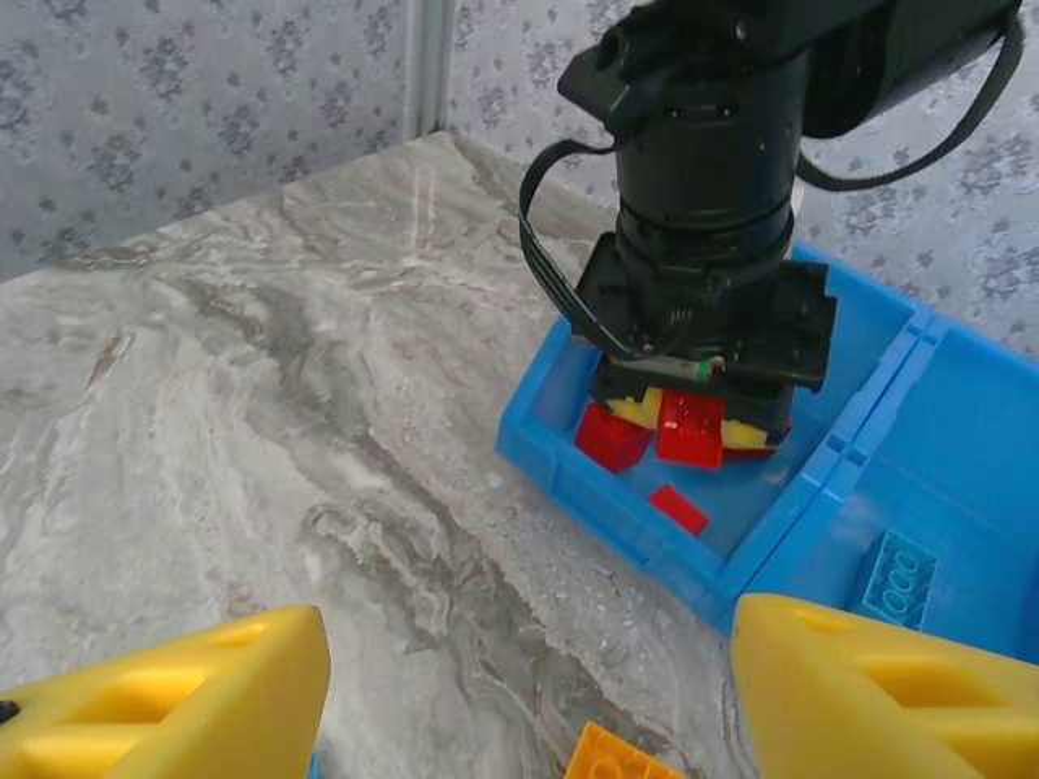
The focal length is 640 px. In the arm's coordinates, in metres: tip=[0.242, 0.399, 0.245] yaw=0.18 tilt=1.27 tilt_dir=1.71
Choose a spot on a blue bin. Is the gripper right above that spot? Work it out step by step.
Blue bin: at (637, 528)
Where the gripper would land: below the image
Offset right in the image ≈ 0.082 m
Offset up in the image ≈ 0.144 m
Image right, in the arm's axes = (cos(yaw), sin(yaw)) = (cos(0.18), sin(0.18)) = (0.984, 0.179)
Image up, in the arm's axes = (-sin(yaw), cos(yaw)) = (-0.179, 0.984)
Move = offset right × image right + offset up × image up = 0.082 × (0.984, 0.179) + 0.144 × (-0.179, 0.984) = (0.055, 0.156) m
New position = tip + move = (0.242, 0.399) + (0.055, 0.156) = (0.297, 0.555) m
Length of the move = √(0.055² + 0.156²) = 0.165 m
Lined up (within 0.02 m)? 0.165 ≥ 0.02, so no
